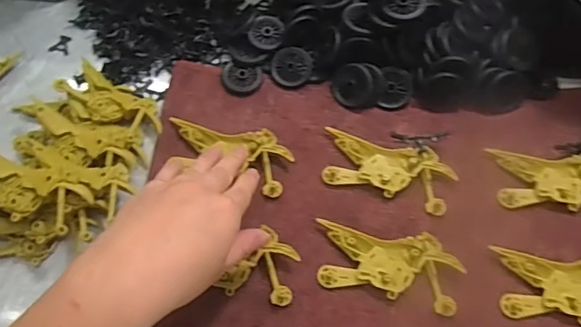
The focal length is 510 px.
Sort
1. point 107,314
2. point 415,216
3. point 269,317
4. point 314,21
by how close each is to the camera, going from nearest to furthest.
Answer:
point 107,314 → point 269,317 → point 415,216 → point 314,21

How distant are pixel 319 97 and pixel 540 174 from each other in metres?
0.189

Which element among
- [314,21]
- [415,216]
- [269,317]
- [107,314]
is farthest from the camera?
[314,21]

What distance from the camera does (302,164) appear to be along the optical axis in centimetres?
43.9

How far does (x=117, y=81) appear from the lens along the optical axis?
462mm

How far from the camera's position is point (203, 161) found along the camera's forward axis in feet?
1.263

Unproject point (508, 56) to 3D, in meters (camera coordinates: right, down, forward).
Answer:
(0.188, -0.094, 0.462)

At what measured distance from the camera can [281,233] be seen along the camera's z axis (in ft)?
1.335

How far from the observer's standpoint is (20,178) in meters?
0.374

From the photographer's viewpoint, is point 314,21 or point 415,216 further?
point 314,21

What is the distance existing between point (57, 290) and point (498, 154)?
0.355 meters

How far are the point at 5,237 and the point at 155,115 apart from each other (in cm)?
15.5

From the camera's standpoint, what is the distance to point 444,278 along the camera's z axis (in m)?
0.401

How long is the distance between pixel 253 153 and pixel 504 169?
0.676 feet

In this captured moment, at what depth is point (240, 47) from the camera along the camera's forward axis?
485 mm

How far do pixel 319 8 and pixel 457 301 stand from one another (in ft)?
0.873

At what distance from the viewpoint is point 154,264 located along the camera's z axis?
0.893ft

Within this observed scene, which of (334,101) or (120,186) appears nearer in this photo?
(120,186)

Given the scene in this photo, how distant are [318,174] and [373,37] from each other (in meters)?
0.129

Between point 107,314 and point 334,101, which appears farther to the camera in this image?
point 334,101

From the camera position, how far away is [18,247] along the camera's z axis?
0.391 metres

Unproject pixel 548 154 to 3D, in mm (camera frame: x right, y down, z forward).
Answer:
(211, -9, 452)

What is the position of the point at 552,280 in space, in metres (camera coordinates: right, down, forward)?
(0.188, 0.083, 0.405)
